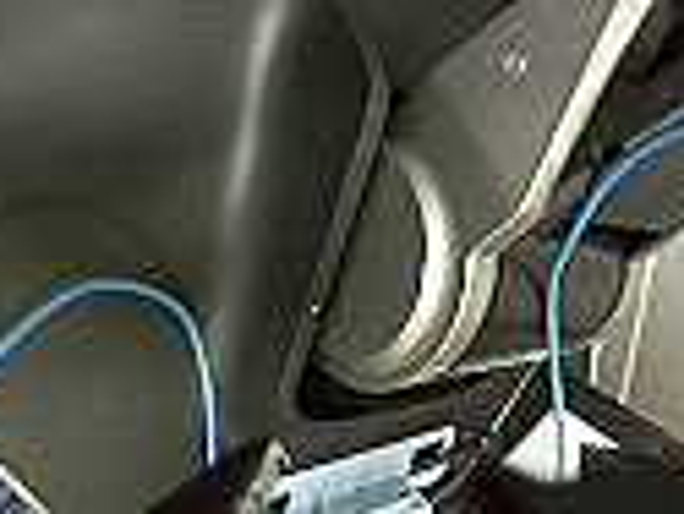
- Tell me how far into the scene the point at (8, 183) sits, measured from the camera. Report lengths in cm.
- The camera is 16.3 cm from the point at (8, 183).
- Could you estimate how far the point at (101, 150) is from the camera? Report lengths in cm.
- Its depth is about 17.9 cm.
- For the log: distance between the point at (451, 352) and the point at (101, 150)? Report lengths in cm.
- Just about 15.7 cm.
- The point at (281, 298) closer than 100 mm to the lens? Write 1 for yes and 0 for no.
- 0
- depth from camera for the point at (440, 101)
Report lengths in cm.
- 19.9 cm.
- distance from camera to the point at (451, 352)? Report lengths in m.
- It's roughly 0.204 m from the lens.
